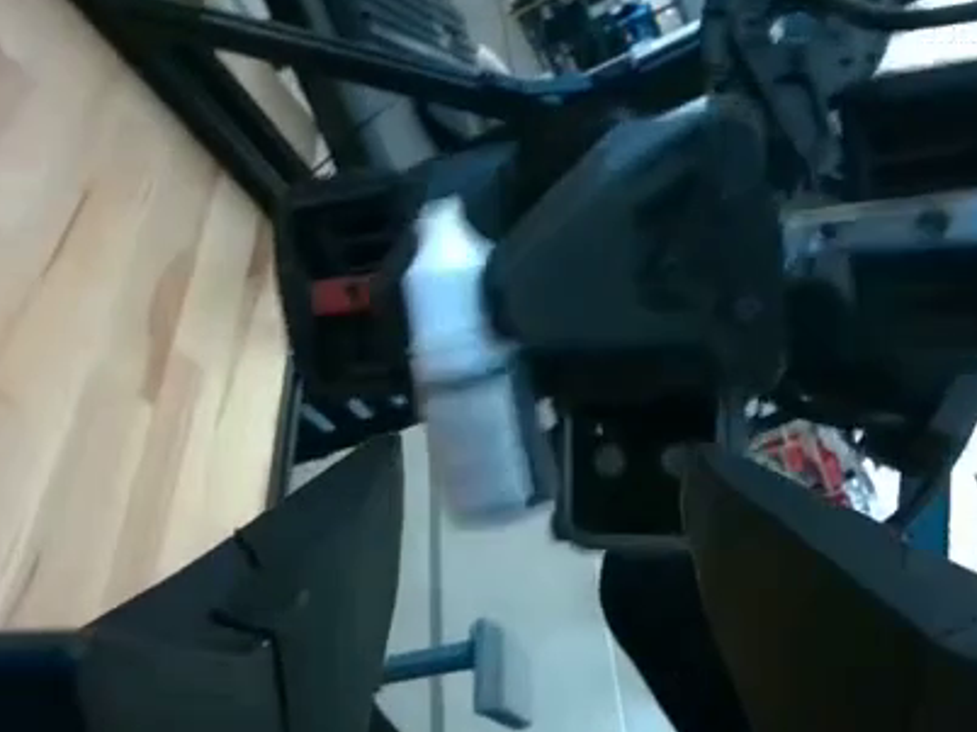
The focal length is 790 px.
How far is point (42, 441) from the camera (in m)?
0.35
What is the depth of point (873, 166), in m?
0.17
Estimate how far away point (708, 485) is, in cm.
9.6
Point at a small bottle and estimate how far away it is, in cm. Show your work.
Pixel: (475, 409)
Opposite edges: (414, 372), (514, 352)
Size in the image = sqrt((514 - 414)^2 + (372 - 352)^2) = 102 px
Real size ≈ 1.5 cm
Distance = focal length * real size / size in the image = 790 * 1.5 / 102 = 11.6 cm
